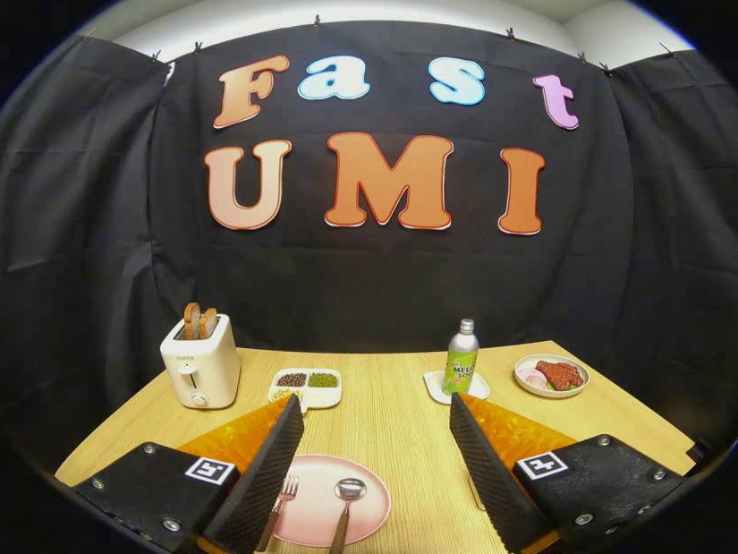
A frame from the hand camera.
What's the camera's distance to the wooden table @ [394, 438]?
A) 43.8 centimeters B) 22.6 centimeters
A)
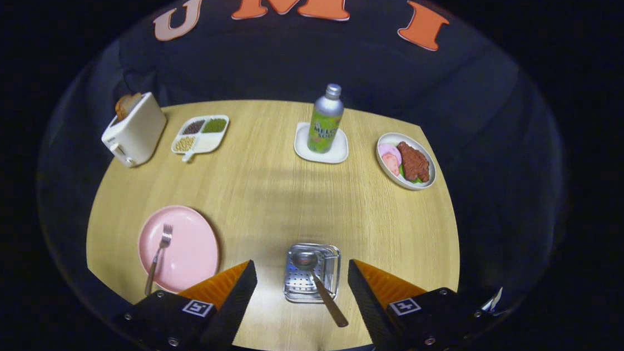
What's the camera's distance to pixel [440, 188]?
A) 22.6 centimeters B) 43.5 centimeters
B)
